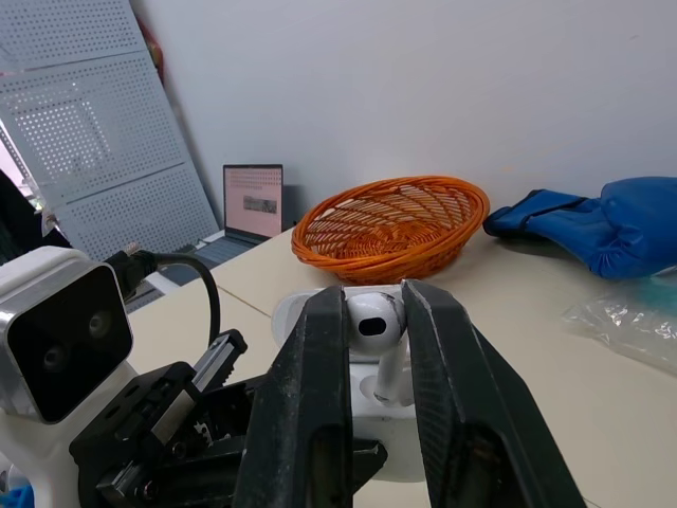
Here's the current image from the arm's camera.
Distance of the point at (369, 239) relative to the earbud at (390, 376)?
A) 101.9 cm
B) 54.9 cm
B)
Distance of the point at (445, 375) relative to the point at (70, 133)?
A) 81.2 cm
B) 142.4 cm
B)
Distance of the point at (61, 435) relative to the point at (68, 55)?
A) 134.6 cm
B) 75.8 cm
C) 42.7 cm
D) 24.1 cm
A)
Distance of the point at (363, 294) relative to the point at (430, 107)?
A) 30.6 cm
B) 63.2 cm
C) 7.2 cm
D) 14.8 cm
B)
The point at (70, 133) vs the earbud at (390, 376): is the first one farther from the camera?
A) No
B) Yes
B)
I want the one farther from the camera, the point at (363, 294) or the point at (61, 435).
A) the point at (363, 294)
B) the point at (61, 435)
B)
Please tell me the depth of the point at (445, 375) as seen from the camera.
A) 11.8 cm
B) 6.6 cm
B)
